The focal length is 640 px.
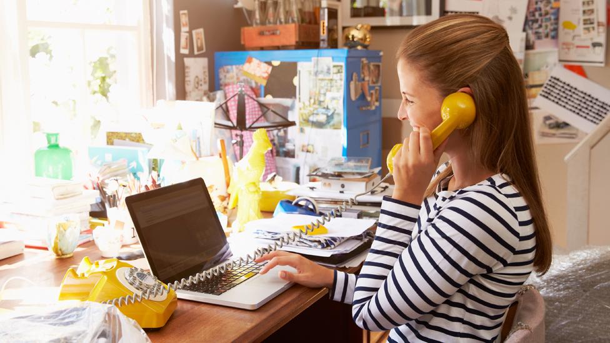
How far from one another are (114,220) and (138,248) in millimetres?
101

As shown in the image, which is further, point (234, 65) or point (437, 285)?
point (234, 65)

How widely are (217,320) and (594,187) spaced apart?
239 cm

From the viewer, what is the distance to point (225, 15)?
306 centimetres

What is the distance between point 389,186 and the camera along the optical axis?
2209 mm

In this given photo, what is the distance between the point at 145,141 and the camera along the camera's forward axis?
222 cm

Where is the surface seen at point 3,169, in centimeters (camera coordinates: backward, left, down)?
(-207, 98, -1)

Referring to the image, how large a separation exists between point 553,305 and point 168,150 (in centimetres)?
123

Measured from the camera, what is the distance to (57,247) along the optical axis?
5.34 feet

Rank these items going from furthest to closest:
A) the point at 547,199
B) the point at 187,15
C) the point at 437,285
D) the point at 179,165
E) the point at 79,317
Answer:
the point at 547,199 → the point at 187,15 → the point at 179,165 → the point at 437,285 → the point at 79,317

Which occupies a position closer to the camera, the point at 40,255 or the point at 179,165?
the point at 40,255

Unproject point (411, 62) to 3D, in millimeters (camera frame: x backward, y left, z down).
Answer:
(-1231, -207, -212)

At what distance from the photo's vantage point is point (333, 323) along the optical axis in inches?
75.1

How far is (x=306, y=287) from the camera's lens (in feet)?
4.65

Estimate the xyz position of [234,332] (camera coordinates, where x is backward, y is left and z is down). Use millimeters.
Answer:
(-1149, 127, 291)

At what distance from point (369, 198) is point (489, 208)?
959 mm

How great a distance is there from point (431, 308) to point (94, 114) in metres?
1.80

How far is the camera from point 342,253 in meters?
1.58

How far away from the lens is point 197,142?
2176 millimetres

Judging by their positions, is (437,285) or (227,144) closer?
(437,285)

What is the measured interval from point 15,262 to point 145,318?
633 mm

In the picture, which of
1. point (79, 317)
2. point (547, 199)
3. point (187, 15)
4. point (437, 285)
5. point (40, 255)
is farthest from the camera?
point (547, 199)

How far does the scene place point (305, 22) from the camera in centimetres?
293
